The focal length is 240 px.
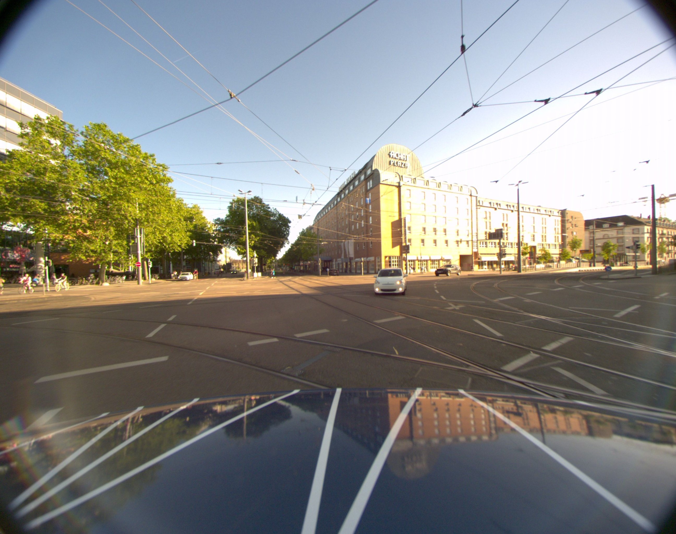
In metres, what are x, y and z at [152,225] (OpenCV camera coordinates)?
(-25.70, -6.07, 32.64)

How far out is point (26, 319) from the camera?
917 cm

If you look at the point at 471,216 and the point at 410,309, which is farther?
the point at 471,216

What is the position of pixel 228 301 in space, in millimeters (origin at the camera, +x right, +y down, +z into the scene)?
(-6085, 1717, 12978)

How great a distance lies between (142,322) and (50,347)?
2.61 metres

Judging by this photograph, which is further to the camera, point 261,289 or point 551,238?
point 551,238

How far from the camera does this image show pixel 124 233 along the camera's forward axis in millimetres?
35952

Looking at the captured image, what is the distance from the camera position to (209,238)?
64917 mm

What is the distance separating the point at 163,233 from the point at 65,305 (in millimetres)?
32423

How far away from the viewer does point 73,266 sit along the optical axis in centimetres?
5748

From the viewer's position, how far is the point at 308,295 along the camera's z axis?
1480 cm

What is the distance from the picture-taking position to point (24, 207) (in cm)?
2446

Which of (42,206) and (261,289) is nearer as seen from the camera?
(261,289)

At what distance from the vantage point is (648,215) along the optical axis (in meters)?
26.3

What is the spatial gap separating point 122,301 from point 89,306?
5.51 ft

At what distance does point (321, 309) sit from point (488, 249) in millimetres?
70281

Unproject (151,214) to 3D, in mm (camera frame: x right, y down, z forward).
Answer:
(-24533, -7239, 31064)

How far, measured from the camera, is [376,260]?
5345 cm

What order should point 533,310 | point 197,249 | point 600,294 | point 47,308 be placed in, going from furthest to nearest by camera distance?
point 197,249, point 600,294, point 47,308, point 533,310

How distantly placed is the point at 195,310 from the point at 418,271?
51389 mm

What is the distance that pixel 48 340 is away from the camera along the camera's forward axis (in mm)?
6106

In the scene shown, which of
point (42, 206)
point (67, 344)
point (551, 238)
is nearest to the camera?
point (67, 344)

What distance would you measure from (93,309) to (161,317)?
5.10m
